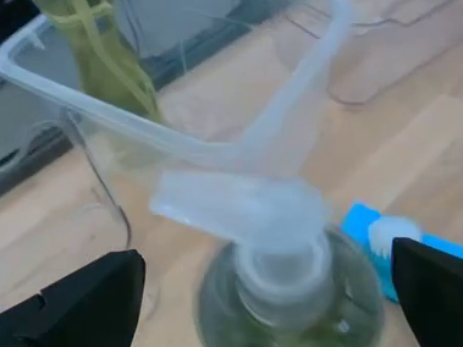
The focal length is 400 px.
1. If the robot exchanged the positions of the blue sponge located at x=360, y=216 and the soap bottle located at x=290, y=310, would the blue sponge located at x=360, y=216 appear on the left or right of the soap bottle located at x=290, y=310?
left
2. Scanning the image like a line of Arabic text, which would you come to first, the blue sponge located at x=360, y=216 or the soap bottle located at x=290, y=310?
the blue sponge
